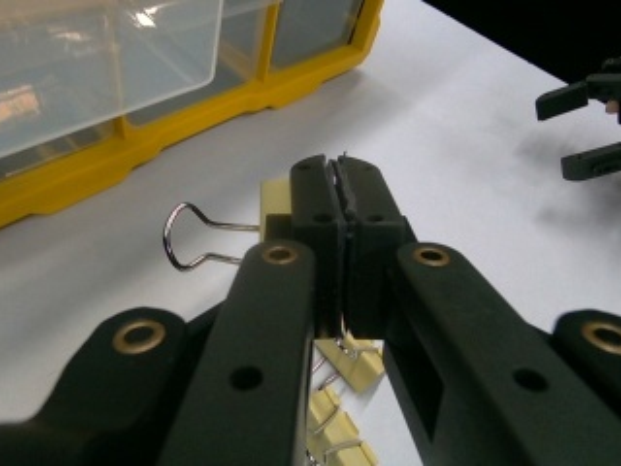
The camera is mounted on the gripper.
In camera coordinates, the point at <218, 177> has a depth of 29.2 centimetres.
Of the point at <321, 251> and the point at <177, 101>, the camera is closer to the point at <321, 251>.
The z-distance from the camera to the point at <319, 61> is 37.2 centimetres.
The point at <406, 311> is at a depth of 7.7 centimetres.
When the point at <530, 212> and the point at <557, 381> are compared by distance to the camera, the closer is the point at <557, 381>.
The distance from the point at <321, 251> to the point at <530, 212> is 31.5 centimetres.
The direct distance between the point at <218, 177> and the point at <177, 101> works out to 5.6 centimetres.
